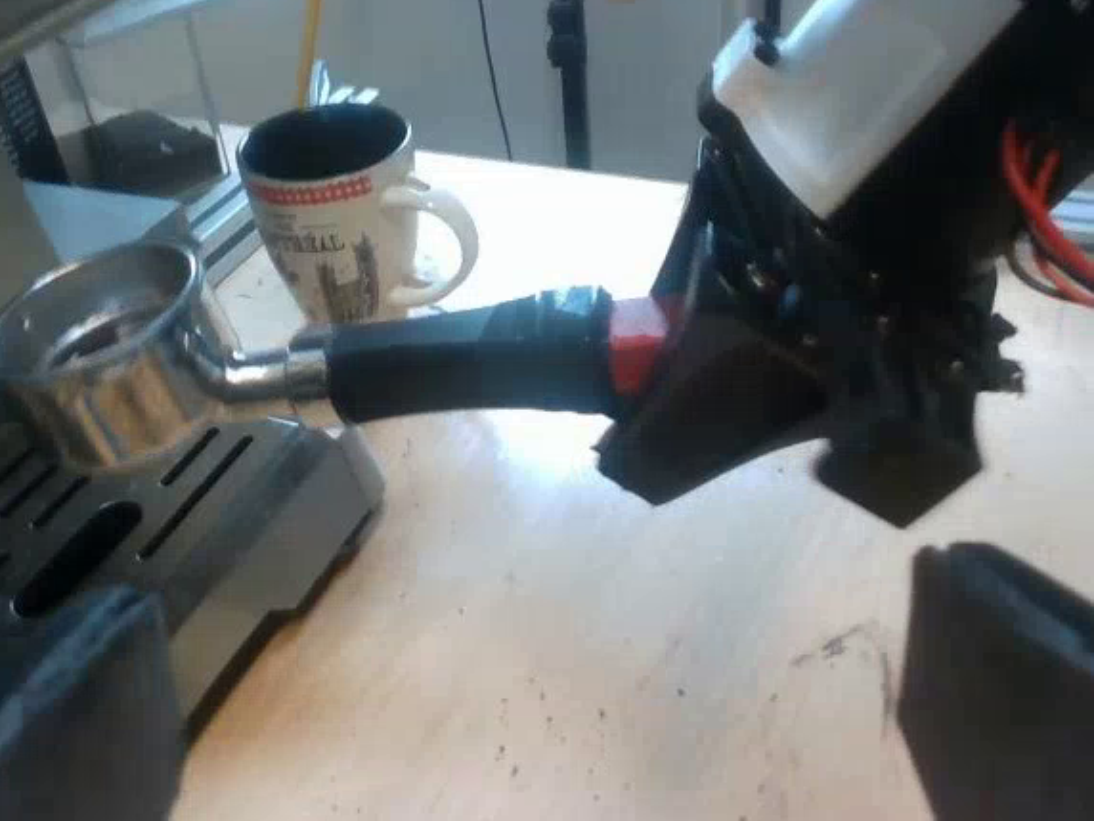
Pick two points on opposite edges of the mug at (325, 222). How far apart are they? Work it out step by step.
Real size ≈ 7.5 cm
Edge pixels: (267, 252), (414, 178)
Size in pixels = √((414 − 267)² + (252 − 178)²) = 165 px
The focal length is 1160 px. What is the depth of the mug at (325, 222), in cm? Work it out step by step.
Distance = focal length × real size / size in pixels = 1160 × 7.5 / 165 = 52.7 cm
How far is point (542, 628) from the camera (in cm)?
42.1
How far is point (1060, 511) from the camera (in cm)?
44.1
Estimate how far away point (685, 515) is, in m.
0.460
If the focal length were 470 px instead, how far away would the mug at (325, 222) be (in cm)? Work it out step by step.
Distance = focal length × real size / size in pixels = 470 × 7.5 / 165 = 21.4 cm
